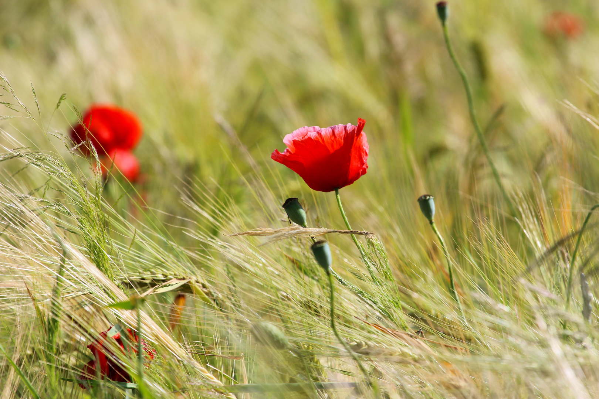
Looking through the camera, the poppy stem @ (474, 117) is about 0.503 metres away.
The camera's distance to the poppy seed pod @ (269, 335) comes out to 0.324 metres.
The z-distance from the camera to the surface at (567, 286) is 0.366 metres.
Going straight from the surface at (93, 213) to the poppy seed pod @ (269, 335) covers 0.118 metres.
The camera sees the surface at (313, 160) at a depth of 0.362 metres.
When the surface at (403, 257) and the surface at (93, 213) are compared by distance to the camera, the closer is the surface at (93, 213).
